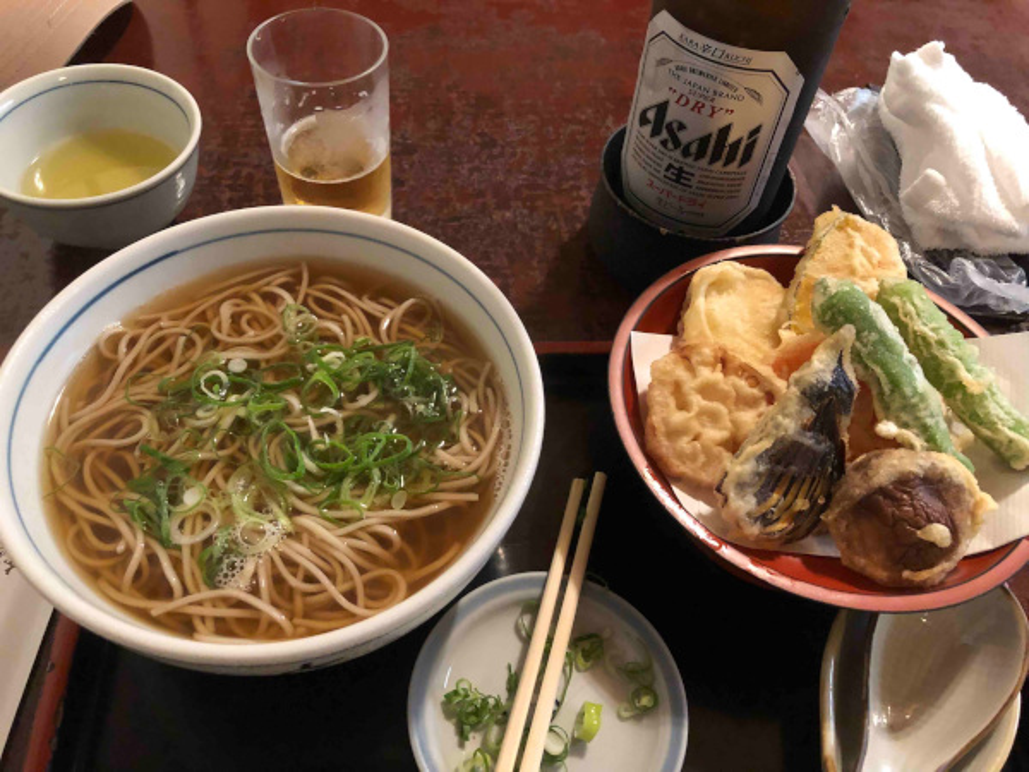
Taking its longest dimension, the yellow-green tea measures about 7.1 cm.
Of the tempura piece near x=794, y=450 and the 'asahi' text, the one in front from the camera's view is the tempura piece.
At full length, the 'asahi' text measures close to 5.0 cm.
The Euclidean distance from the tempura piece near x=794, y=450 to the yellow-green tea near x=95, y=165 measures 33.7 cm.
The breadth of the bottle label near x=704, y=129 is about 8.0 cm.
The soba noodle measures 17.2 cm across.
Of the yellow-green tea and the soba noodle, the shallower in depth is the soba noodle.
